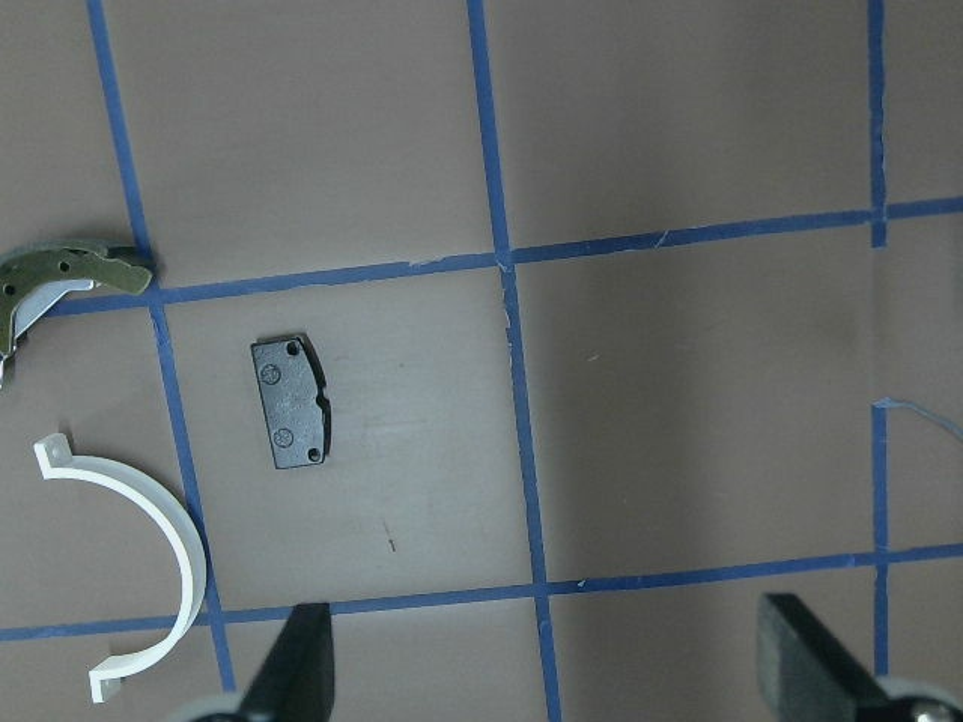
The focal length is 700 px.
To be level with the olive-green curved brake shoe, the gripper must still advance 30.1 centimeters.
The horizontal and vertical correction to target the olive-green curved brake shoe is 30.6 centimeters left and 8.2 centimeters up.
